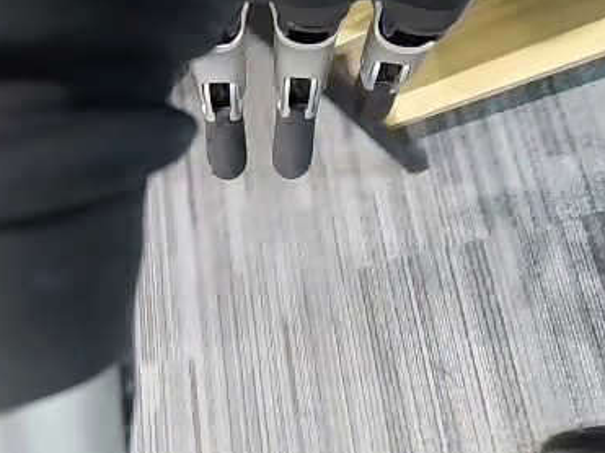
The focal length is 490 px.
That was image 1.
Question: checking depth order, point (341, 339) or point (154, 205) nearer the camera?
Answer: point (341, 339)

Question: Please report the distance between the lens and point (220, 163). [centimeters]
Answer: 15.5 cm

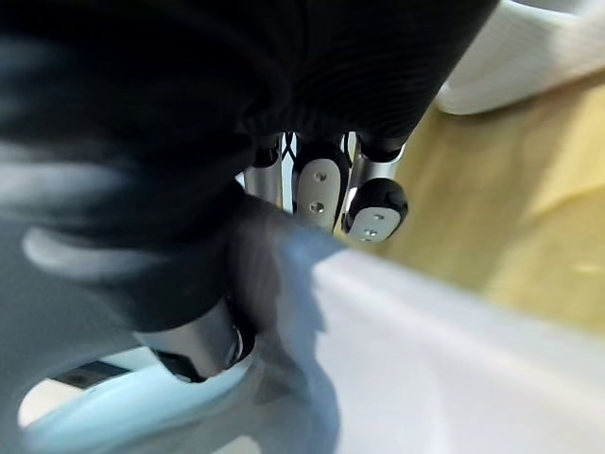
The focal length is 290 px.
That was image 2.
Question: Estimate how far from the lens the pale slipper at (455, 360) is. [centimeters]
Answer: 5.9 cm

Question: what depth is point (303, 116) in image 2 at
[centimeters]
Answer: 7.2 cm

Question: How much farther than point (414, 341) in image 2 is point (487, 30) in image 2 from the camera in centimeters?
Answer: 7.6 cm

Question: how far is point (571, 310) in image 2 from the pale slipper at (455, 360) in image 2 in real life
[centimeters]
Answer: 7.8 cm

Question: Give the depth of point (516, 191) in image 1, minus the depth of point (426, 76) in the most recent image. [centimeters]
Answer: 51.0 cm

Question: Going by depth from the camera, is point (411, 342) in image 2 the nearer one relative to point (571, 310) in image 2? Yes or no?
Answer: yes

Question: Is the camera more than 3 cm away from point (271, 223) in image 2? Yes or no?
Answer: yes

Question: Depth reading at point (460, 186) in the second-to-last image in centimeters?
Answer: 59.9 cm

